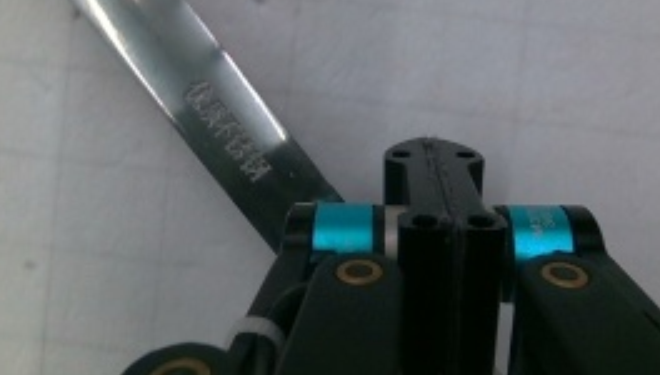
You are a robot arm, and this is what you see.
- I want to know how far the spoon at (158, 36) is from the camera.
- 113 mm
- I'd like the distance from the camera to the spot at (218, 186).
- 117 mm
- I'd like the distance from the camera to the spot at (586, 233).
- 73 mm
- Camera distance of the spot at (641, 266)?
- 108 mm
